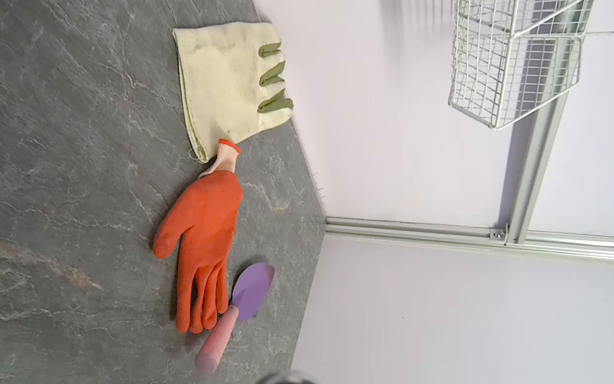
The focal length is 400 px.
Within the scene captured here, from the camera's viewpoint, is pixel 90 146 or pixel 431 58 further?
pixel 431 58

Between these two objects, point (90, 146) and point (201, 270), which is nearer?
point (90, 146)

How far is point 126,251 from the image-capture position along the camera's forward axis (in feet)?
1.133

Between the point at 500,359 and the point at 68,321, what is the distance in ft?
2.378

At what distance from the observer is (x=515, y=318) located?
0.774 m

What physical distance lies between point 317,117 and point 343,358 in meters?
0.447

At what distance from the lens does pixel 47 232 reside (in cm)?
27.3

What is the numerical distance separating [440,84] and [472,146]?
0.136 m

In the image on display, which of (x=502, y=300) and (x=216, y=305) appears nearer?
(x=216, y=305)

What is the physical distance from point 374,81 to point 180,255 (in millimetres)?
411

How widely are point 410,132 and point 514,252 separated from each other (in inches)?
13.75

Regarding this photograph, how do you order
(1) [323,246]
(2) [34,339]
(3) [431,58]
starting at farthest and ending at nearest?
1. (1) [323,246]
2. (3) [431,58]
3. (2) [34,339]

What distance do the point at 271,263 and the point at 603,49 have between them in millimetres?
511

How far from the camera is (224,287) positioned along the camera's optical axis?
468 millimetres

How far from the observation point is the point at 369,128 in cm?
73.3

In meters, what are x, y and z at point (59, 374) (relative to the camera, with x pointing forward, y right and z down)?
(0.282, -0.190, 0.131)

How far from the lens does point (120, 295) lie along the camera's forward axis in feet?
1.110

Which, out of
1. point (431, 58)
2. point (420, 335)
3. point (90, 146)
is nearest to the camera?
point (90, 146)

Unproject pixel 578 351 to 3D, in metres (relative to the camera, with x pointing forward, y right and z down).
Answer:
(0.722, 0.475, 0.266)

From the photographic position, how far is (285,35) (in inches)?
24.63

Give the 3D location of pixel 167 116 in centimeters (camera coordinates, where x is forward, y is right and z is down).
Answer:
(39.4, -14.0, -6.9)

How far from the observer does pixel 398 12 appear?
569mm

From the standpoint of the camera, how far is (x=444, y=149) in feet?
2.411
